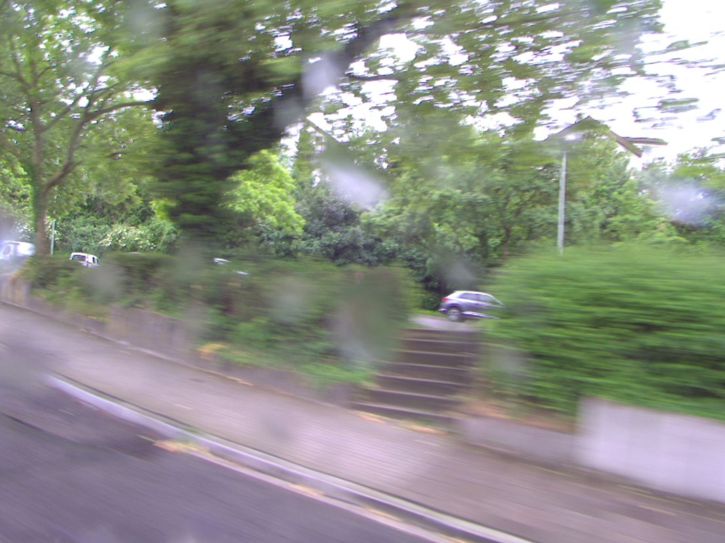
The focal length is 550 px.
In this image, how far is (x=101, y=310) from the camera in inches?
447

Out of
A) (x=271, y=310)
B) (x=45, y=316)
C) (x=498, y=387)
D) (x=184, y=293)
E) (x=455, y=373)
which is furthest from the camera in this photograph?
(x=45, y=316)

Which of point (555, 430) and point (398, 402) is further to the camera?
point (398, 402)

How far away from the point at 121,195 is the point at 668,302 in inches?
804

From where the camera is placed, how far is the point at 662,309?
5772 mm

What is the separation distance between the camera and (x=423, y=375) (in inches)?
297

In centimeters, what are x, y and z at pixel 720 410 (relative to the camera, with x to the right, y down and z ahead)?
(343, 130, 553)

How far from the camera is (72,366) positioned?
751 cm

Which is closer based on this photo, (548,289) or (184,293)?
(548,289)

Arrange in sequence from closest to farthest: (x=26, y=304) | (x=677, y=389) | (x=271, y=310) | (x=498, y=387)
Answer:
(x=677, y=389), (x=498, y=387), (x=271, y=310), (x=26, y=304)

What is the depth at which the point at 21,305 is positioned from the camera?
569 inches

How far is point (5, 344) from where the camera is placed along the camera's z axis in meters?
8.59

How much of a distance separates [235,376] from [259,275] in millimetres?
2276

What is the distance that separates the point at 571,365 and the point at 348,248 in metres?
41.1

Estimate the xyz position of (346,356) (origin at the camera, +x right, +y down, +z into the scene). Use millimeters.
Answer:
(-242, 1160, 7644)

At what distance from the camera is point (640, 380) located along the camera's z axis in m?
5.85

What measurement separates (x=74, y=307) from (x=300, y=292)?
711 centimetres

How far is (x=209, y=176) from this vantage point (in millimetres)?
9880

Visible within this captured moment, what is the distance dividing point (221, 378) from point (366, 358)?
7.10 ft

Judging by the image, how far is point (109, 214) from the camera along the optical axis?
54737 mm

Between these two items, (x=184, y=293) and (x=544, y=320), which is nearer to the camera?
(x=544, y=320)

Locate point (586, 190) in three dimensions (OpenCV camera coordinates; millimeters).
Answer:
(2848, -993, 7334)

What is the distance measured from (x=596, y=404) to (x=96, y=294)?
1088cm
